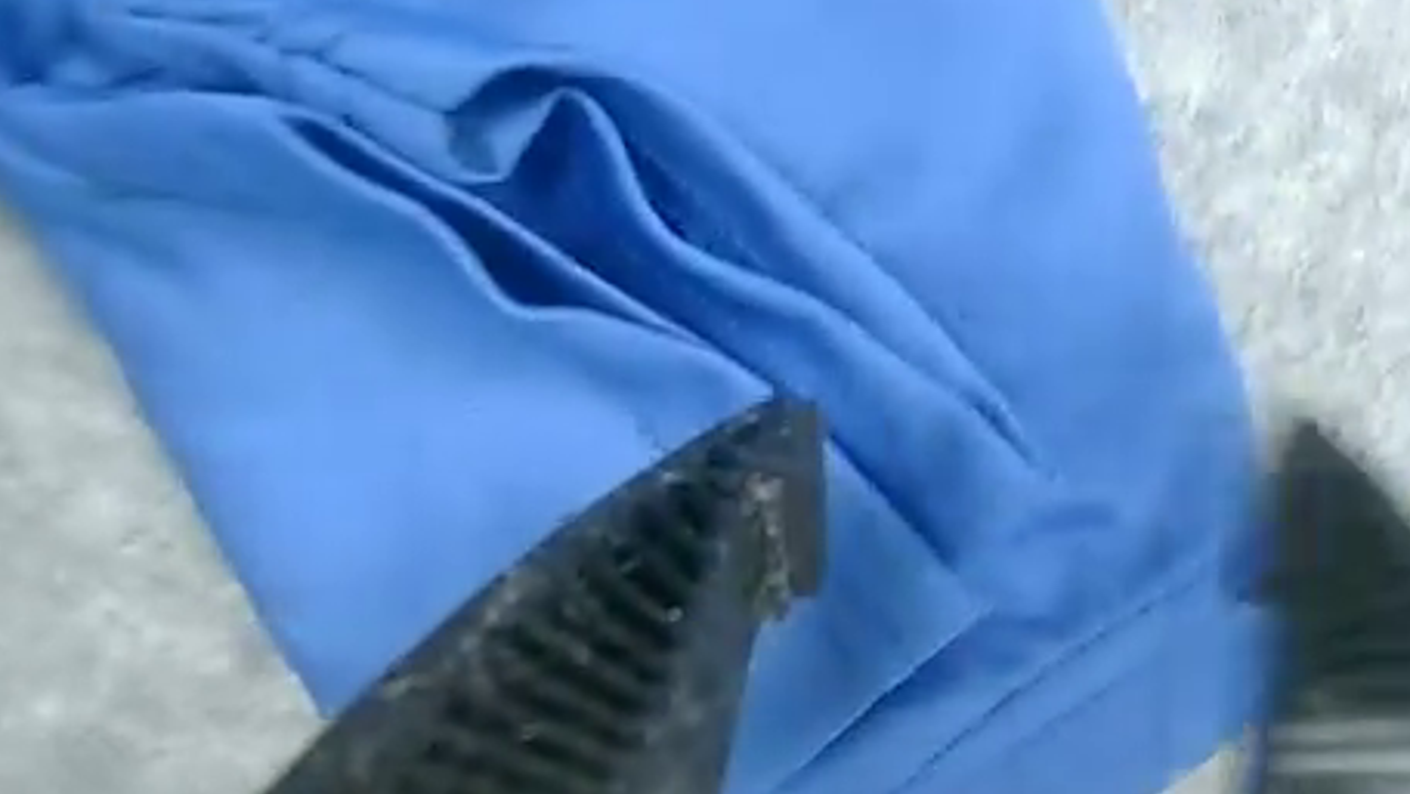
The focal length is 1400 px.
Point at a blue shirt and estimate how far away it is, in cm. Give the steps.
Location: (548, 94)
Opposite edges: (13, 208), (1170, 208)
Size in the image = 1170 - 13 = 1157 px
Real size ~ 14.1 cm
Depth = focal length * real size / size in the image = 1400 * 14.1 / 1157 = 17.1 cm
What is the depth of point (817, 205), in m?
0.180
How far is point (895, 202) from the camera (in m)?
0.184
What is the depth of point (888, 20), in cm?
17.8
